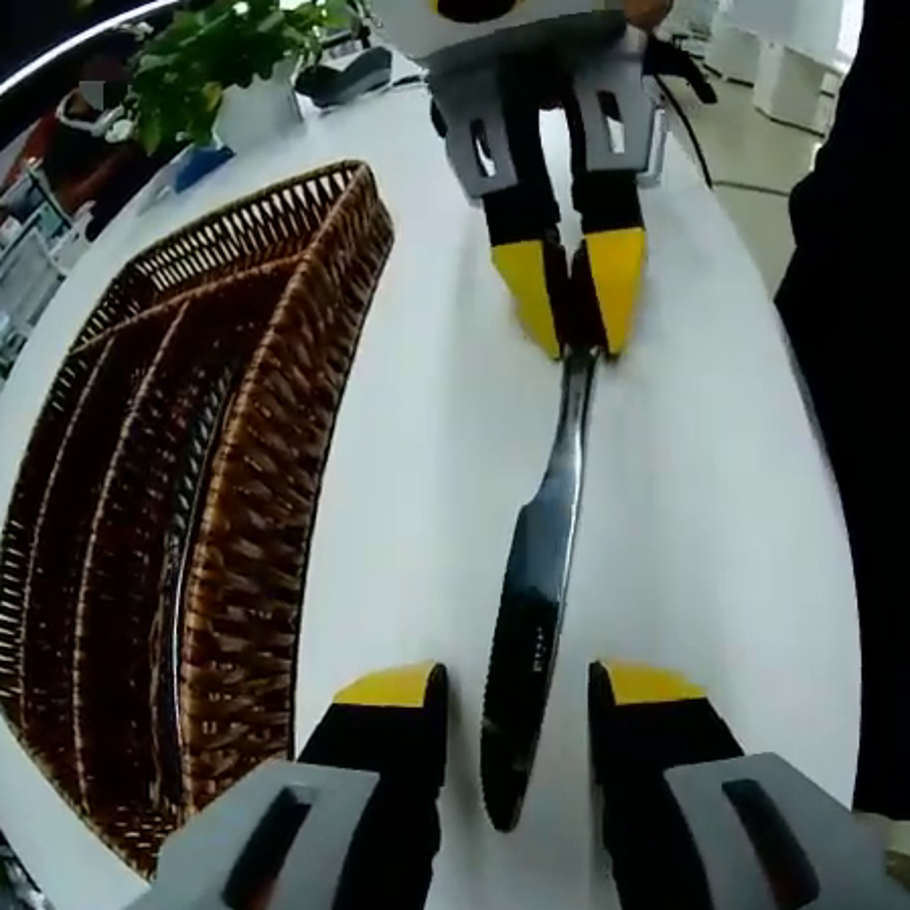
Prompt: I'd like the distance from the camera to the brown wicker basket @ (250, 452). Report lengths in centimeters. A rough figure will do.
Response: Somewhere near 12 cm.

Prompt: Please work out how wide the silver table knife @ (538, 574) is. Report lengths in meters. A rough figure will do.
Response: 0.02 m or so.

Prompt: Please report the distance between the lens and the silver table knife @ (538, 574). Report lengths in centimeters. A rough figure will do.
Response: It's about 13 cm away.

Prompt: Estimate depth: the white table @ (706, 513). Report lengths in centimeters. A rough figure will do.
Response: About 13 cm from the camera.

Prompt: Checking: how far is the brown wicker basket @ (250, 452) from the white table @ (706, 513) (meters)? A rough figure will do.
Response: About 0.15 m, straight-line.

